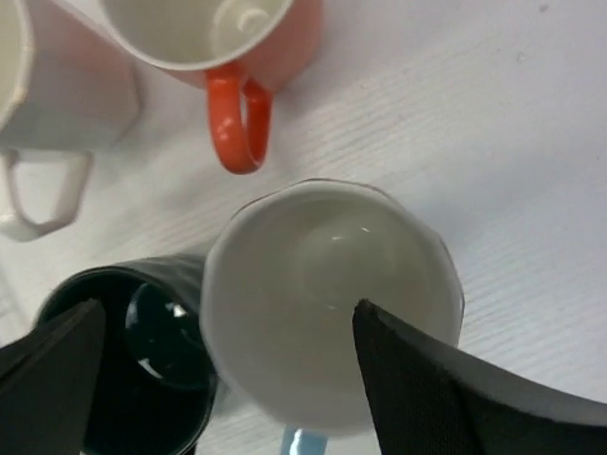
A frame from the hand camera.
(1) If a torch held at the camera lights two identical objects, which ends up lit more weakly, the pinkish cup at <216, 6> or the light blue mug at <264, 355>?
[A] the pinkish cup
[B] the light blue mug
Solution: A
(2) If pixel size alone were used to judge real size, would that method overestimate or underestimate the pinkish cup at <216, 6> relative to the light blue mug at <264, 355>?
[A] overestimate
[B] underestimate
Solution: B
